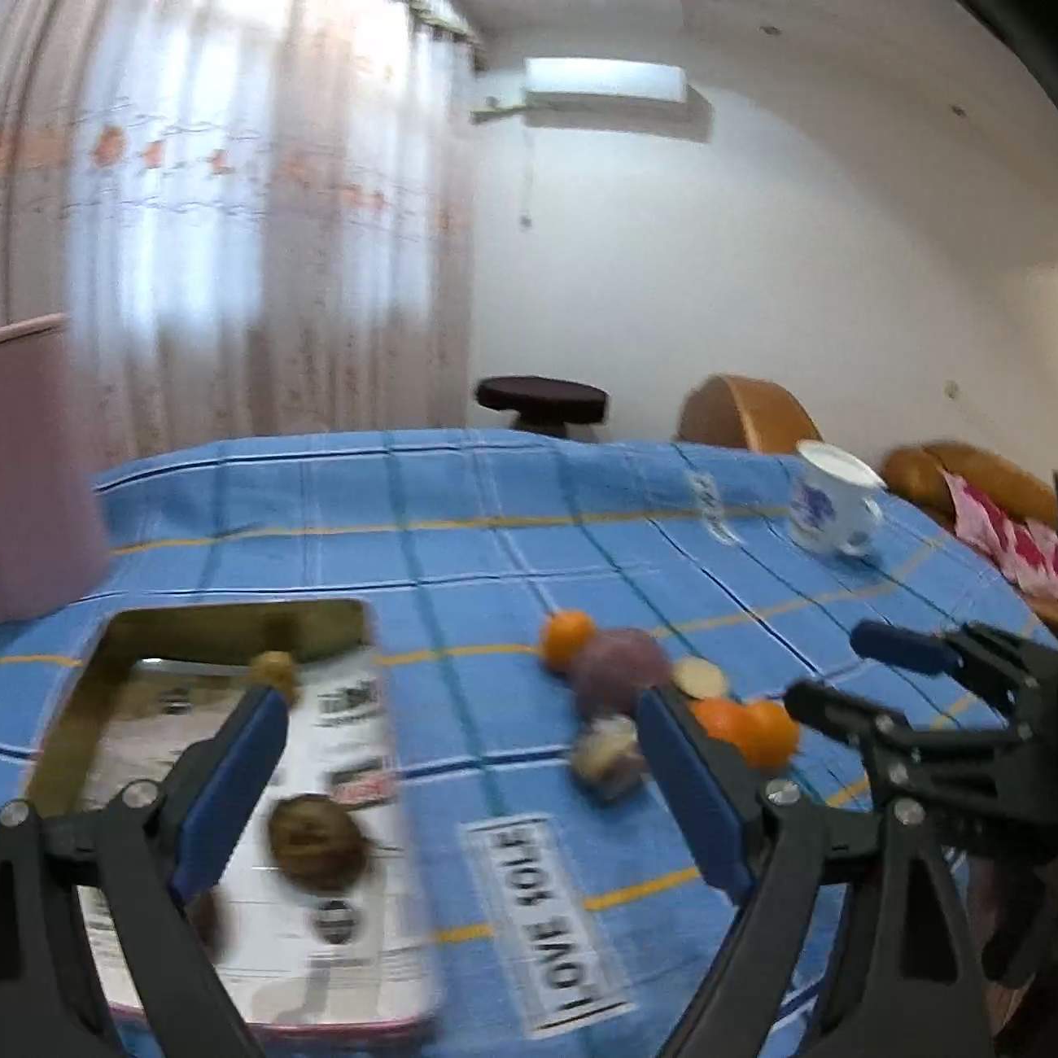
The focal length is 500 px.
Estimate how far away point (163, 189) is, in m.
0.751
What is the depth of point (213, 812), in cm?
7.2
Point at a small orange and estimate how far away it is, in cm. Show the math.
Location: (566, 630)
Endpoints: (544, 661), (582, 612)
Size in the image = √((582 - 544)² + (661 - 612)²) = 62 px
True size ≈ 3.4 cm
Distance from the camera = focal length × true size / size in the image = 500 × 3.4 / 62 = 27.4 cm
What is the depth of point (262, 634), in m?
0.247
